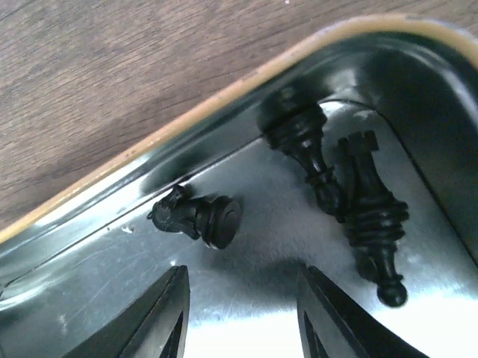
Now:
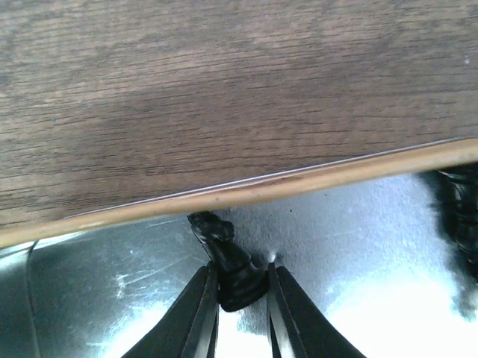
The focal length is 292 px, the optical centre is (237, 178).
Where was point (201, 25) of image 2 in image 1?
[69, 46]
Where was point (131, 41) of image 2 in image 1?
[24, 75]
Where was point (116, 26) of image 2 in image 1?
[11, 67]
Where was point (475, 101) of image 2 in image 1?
[304, 34]
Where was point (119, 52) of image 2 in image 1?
[17, 86]
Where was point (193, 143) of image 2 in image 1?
[81, 143]
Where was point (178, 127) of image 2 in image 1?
[69, 132]
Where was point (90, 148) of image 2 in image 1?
[12, 167]
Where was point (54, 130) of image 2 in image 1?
out of view
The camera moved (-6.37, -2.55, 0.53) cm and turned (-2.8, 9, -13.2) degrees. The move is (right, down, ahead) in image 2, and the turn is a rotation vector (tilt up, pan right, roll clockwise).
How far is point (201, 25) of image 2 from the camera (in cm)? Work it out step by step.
In image 1: (69, 46)
Lens distortion: small
With the camera's turn undone = (69, 46) rotated by (2.8, -9, 13.2) degrees = (39, -32)
Disparity in x = 39 − 201 = -162 px
Pixels from centre = 39 − 237 = -198 px
Depth = (focal length × move right − pixels from centre × move ahead) ÷ disparity = (292 × (-6.37) − (-198) × 0.53) ÷ (-162) = (-1860.04 − (-104.94)) ÷ (-162) = -1755.1 ÷ (-162) = 10.8 cm
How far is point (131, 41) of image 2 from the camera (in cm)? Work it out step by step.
In image 1: (24, 75)
Lens distortion: small
With the camera's turn undone = (24, 75) rotated by (2.8, -9, 13.2) degrees = (-25, -17)
Disparity in x = -25 − 131 = -156 px
Pixels from centre = -25 − 237 = -262 px
Depth = (focal length × move right − pixels from centre × move ahead) ÷ disparity = (292 × (-6.37) − (-262) × 0.53) ÷ (-156) = (-1860.04 − (-138.86)) ÷ (-156) = -1721.18 ÷ (-156) = 11.0 cm
